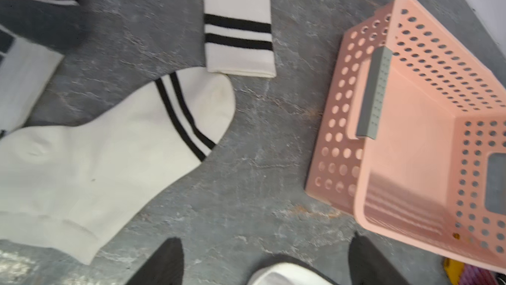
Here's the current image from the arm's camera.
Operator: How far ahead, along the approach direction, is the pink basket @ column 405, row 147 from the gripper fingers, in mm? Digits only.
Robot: 235
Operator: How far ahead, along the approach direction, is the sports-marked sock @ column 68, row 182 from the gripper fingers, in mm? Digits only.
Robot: 74
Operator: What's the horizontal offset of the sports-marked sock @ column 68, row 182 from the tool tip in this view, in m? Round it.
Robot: left by 0.14
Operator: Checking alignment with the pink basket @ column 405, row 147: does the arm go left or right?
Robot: right
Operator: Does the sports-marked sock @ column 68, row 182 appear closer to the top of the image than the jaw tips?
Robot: yes
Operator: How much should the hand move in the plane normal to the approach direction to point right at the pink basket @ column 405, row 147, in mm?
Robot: right by 207, down by 120
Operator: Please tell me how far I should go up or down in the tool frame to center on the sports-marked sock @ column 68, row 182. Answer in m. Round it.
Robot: down by 0.03
